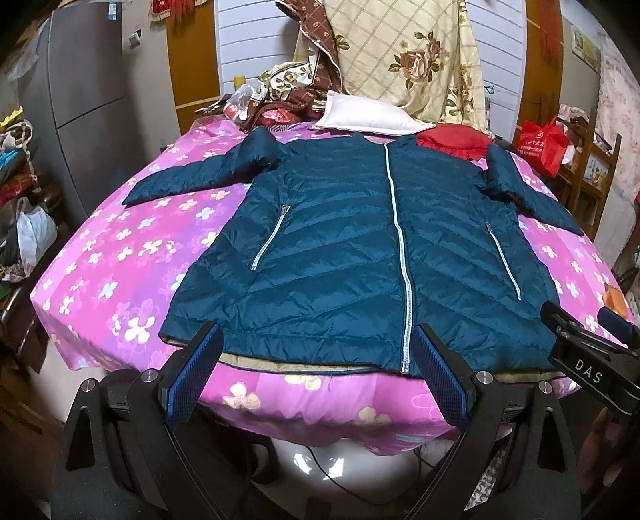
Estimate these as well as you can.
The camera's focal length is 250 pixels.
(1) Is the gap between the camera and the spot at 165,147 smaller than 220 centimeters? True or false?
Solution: true
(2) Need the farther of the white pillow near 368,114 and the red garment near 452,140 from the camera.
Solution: The white pillow.
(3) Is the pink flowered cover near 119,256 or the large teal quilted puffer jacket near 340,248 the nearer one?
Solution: The large teal quilted puffer jacket sits closer.
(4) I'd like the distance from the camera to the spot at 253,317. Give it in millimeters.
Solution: The camera is 232 millimeters from the spot at 253,317.
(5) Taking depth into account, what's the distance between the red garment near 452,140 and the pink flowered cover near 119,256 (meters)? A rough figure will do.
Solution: It comes to 0.96 meters.
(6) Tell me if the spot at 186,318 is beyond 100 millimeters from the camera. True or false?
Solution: true
